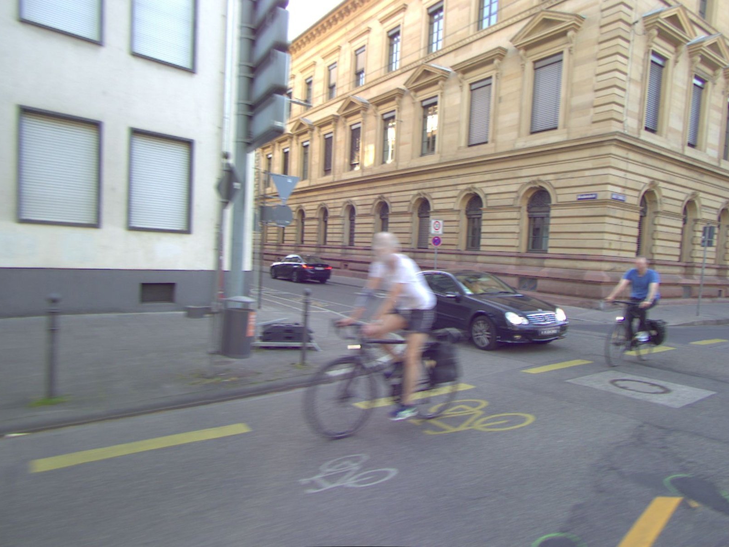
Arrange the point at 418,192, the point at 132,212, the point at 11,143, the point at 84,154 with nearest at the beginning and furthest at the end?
the point at 11,143 < the point at 84,154 < the point at 132,212 < the point at 418,192

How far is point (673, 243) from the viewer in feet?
61.1

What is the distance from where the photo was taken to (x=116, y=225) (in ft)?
30.5

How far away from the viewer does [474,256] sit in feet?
65.1

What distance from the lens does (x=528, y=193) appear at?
1837 centimetres

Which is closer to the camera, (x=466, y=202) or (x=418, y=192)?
(x=466, y=202)

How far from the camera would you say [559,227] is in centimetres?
1675

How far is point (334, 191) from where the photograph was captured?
29.4 metres

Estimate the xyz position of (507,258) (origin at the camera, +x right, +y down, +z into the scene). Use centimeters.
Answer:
(589, -59, 1853)

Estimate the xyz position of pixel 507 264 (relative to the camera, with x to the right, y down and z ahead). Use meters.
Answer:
(5.87, -0.36, 18.49)

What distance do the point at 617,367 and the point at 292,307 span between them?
27.1ft

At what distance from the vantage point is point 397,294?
4449 millimetres

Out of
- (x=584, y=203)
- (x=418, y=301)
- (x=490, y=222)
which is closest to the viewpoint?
(x=418, y=301)

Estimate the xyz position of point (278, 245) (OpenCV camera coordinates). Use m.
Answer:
(-7.07, -2.26, 36.89)

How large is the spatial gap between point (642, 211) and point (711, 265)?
6.99 metres

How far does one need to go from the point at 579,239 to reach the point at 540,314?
932cm

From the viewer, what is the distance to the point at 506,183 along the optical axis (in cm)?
1863

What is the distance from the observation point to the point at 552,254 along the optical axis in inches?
666

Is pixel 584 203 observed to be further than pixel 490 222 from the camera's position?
No

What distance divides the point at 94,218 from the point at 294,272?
14223 mm

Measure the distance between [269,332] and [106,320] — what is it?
373cm

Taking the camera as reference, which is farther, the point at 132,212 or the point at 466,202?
the point at 466,202

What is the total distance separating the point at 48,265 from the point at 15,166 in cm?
182
